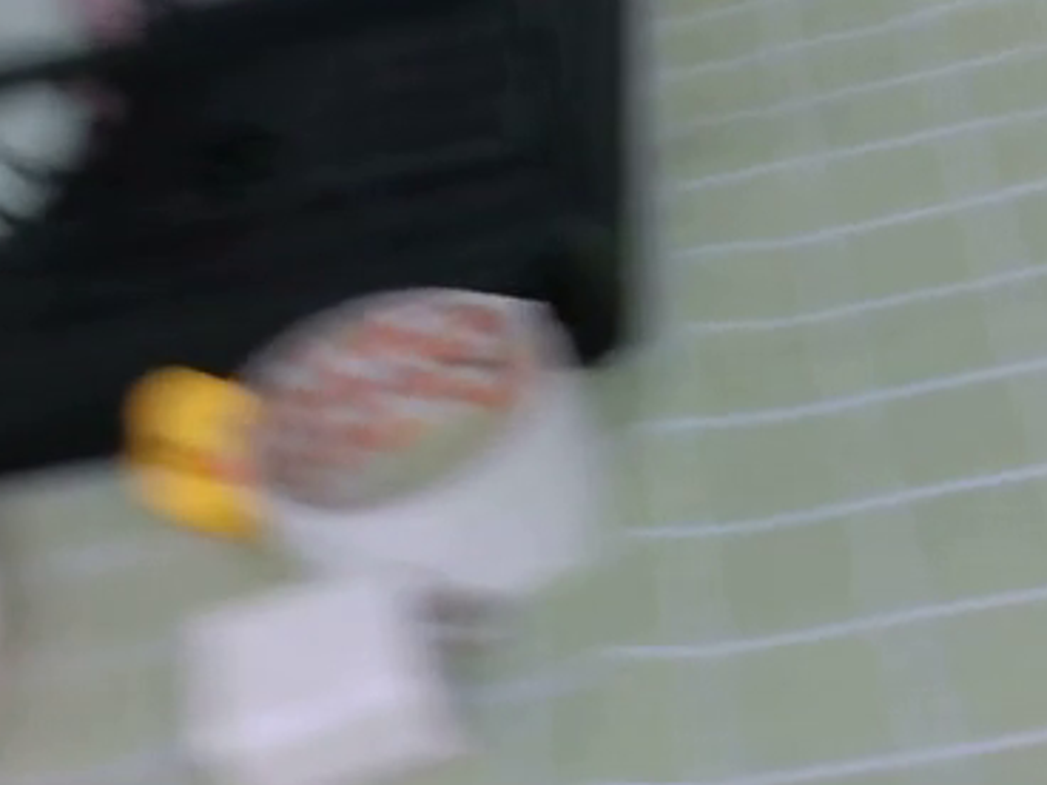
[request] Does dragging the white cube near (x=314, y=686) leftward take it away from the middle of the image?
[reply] yes
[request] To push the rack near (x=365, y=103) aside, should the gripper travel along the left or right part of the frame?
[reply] left
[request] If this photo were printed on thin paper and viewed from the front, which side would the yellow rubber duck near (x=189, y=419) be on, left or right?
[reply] left
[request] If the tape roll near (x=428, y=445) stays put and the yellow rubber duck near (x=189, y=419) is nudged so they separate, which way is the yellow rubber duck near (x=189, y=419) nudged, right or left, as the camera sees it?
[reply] left
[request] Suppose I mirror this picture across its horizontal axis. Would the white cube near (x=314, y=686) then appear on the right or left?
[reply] left
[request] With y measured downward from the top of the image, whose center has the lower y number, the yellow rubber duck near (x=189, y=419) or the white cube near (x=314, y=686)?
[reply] the yellow rubber duck
